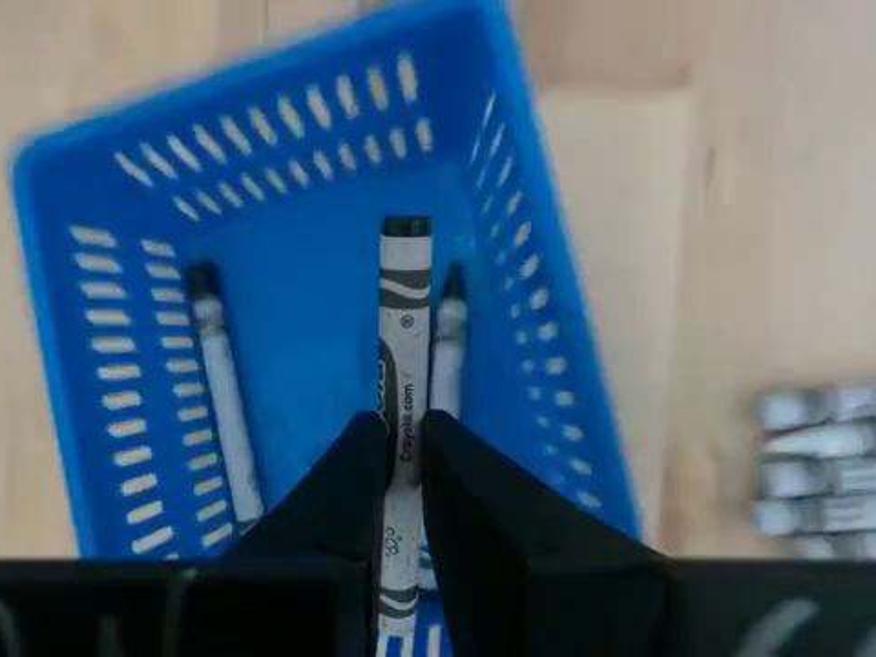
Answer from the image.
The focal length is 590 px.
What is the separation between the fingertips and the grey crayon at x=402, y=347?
Roughly 0.7 inches.
